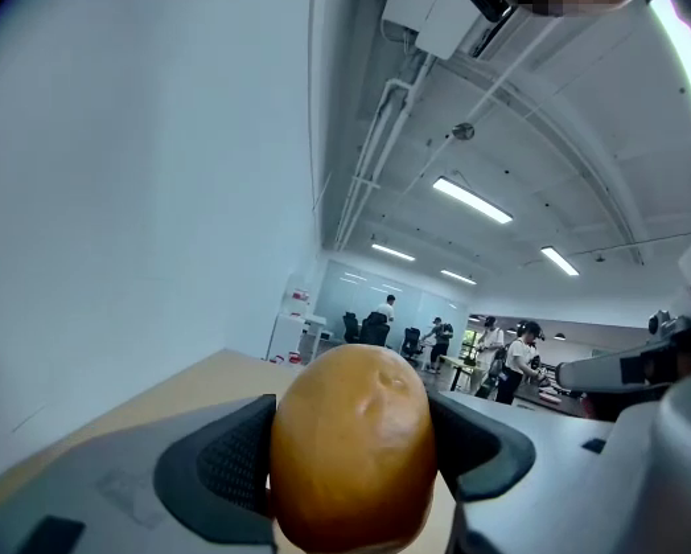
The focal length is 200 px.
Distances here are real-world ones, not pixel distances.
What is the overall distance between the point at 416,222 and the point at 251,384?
4.686m

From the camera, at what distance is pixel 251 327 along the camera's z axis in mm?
1206

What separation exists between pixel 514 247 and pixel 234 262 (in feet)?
17.102

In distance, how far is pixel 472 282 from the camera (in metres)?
4.859

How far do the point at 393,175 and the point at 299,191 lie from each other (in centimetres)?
238.0

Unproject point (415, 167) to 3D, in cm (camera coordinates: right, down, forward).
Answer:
(106.2, -170.3, 281.4)

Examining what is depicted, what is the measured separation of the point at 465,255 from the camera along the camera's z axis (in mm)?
5024

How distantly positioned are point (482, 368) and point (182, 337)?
3.567m

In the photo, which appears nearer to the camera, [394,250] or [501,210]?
[501,210]

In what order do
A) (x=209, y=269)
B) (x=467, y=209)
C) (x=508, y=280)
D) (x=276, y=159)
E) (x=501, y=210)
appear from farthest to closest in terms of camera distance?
(x=508, y=280) → (x=467, y=209) → (x=501, y=210) → (x=276, y=159) → (x=209, y=269)

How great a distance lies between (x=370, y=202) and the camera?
4315 mm

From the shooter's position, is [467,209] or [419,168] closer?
[419,168]

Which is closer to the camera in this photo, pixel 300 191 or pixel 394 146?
pixel 300 191

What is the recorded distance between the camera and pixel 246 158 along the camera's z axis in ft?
1.933

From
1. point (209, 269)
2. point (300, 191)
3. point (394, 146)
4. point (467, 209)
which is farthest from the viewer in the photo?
point (467, 209)

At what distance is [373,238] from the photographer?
481.0 cm

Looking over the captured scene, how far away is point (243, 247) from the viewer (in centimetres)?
81.4

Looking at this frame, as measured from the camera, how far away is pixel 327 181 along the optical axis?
7.410 ft

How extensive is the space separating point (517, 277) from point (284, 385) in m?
5.948

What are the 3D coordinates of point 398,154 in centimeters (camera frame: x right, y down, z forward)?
(76.3, -181.7, 267.6)

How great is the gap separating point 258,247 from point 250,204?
0.281m

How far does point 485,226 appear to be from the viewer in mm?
3529

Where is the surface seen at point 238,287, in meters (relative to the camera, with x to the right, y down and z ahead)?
(-0.499, 0.042, 0.865)
